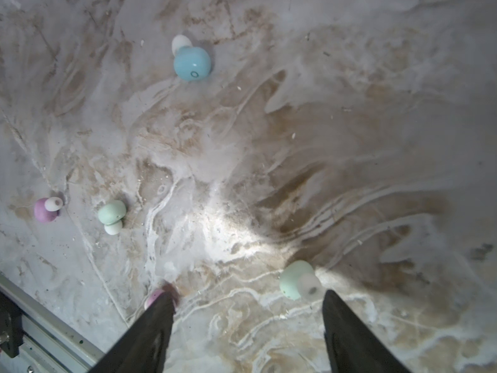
Input: Suppose the blue earbud at pixel x=192, y=64 leans over sideways onto the mint earbud at pixel x=296, y=283. Which side of the blue earbud at pixel x=192, y=64 should be propped, right or left, camera's view?
Output: Right
Input: Which appears later when sweeping across the photo from left to right, the mint earbud at pixel x=296, y=283 or the blue earbud at pixel x=192, y=64?
Output: The mint earbud
